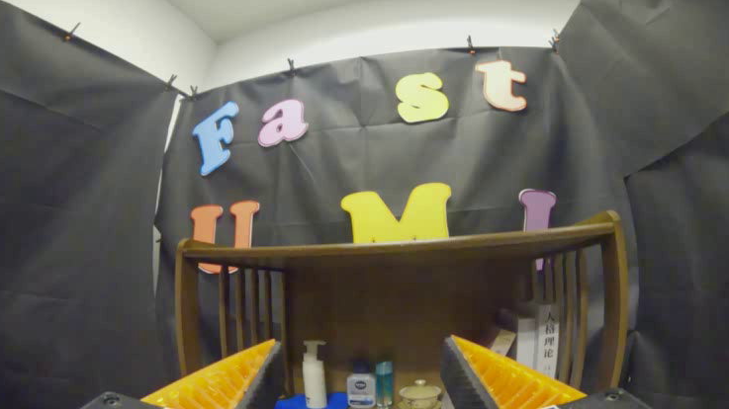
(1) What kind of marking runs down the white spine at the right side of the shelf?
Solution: Black East Asian characters
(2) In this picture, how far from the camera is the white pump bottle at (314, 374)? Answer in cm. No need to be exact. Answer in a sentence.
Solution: From the viewpoint of this photo, the white pump bottle at (314, 374) is 54 centimeters away.
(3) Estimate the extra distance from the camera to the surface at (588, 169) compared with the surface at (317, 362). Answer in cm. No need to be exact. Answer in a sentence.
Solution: From the camera, the surface at (588, 169) is more distant than the surface at (317, 362) by 31 centimeters.
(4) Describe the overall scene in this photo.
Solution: A brown wooden shelf with slatted sides stands in front of black sheeting decorated with large colourful letters. Several bottles, a small lidded container and some books sit inside the shelf. Two orange gripper fingers reach in from the bottom of the view.
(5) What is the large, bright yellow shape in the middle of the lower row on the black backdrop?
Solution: A letter M
